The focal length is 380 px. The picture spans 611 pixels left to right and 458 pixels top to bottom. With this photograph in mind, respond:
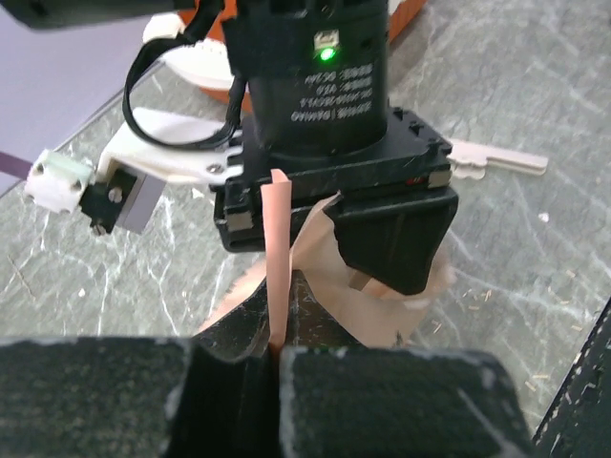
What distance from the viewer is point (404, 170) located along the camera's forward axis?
142 millimetres

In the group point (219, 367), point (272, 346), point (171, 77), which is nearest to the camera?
point (219, 367)

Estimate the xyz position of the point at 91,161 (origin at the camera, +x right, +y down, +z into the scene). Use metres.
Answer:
(-0.324, -0.106, 0.564)

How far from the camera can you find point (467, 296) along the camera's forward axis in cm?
33.1

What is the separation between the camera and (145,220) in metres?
0.172

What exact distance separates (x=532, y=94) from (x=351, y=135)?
39.8 cm

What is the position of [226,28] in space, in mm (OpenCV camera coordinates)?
(-28, -72, 132)

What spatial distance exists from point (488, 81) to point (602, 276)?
26.6 cm

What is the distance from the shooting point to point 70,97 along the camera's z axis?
614mm

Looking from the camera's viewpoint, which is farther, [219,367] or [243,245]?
[243,245]

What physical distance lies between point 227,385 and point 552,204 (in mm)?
398

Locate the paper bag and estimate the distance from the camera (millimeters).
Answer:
(377,320), 194 millimeters

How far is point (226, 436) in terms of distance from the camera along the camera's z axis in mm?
53

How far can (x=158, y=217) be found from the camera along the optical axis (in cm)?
47.1

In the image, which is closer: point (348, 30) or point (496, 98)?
point (348, 30)

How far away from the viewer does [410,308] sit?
0.704ft

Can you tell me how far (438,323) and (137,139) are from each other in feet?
0.915

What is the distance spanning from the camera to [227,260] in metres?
0.413
